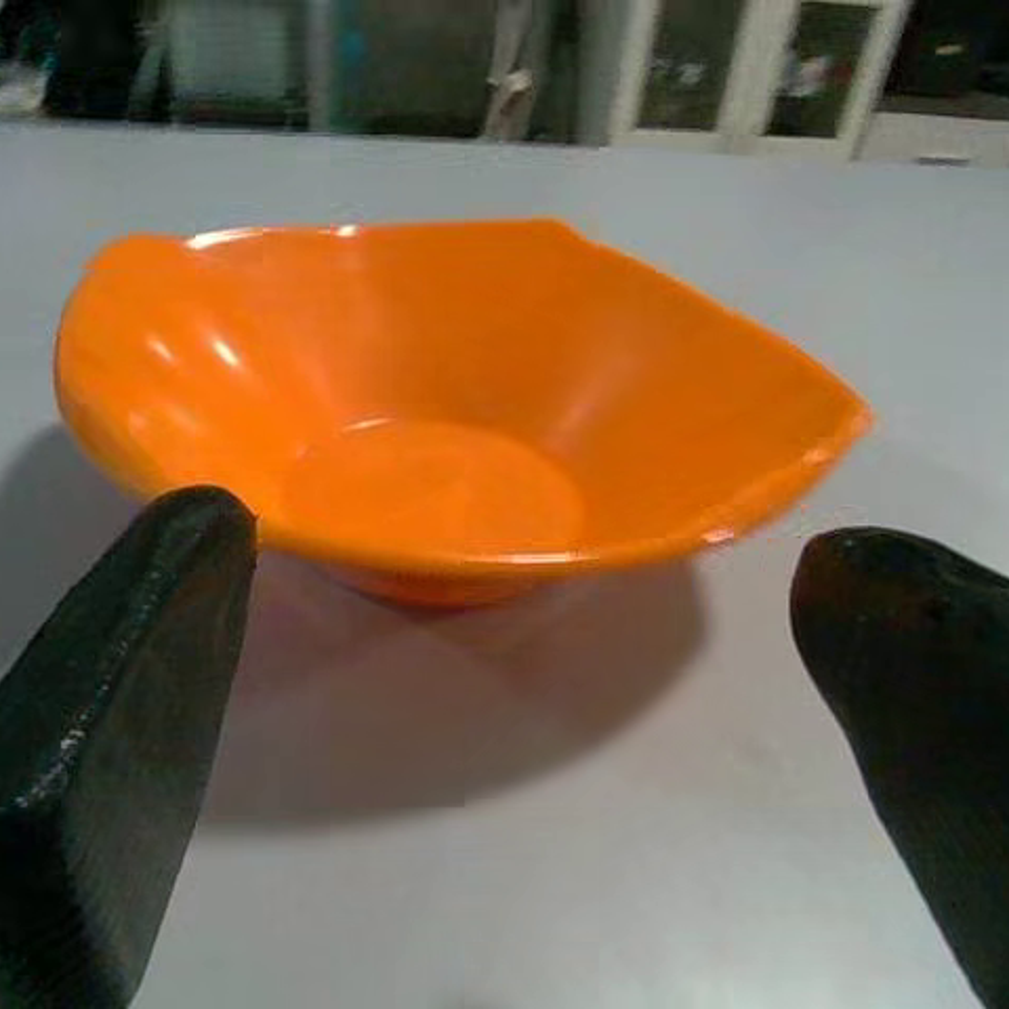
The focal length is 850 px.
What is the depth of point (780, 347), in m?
0.22
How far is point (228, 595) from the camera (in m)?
0.09
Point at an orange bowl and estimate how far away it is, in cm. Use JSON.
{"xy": [461, 415], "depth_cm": 27.1}
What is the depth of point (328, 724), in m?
0.17
